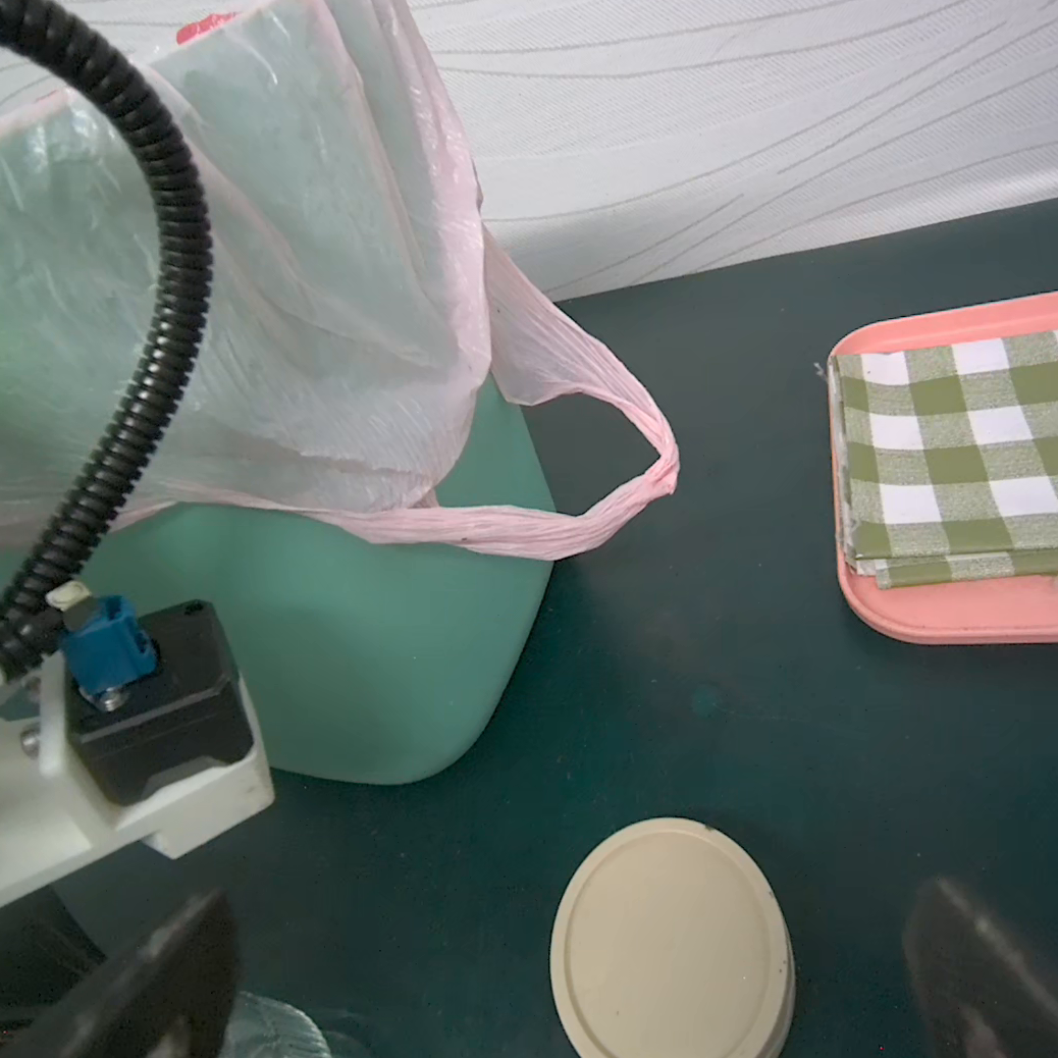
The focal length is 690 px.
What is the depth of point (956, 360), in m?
0.378
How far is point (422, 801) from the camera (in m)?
0.313
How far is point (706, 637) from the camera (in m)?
0.324
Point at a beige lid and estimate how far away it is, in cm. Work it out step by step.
Pixel: (668, 951)
Endpoints: (560, 1017), (783, 922)
Apparent size = √((783 - 560)² + (1017 - 922)²) = 242 px
True size ≈ 7.7 cm
Distance from the camera = focal length · true size / apparent size = 690 · 7.7 / 242 = 22.0 cm
